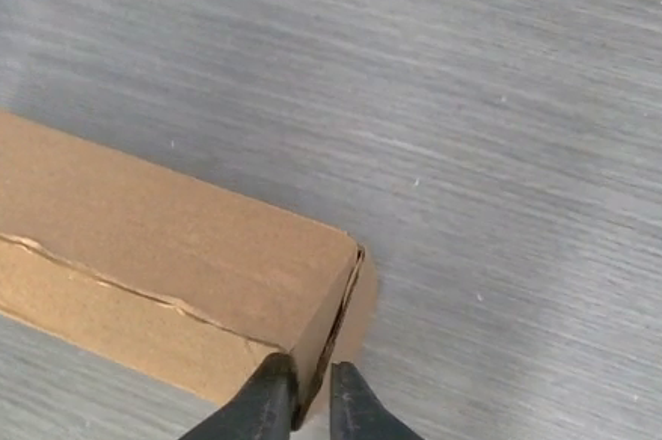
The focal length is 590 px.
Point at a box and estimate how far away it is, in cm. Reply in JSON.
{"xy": [177, 276], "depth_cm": 13.5}
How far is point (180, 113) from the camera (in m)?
0.257
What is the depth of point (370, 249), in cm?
24.2
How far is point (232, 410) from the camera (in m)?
0.107
